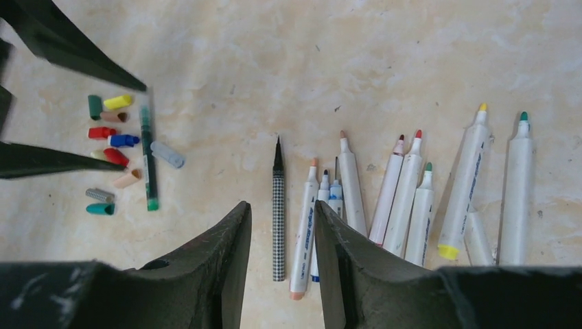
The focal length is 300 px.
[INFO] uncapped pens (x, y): [408, 199]
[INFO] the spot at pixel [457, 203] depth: 19.0 centimeters
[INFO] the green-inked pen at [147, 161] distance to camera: 30.7 centimeters
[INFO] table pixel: [226, 62]
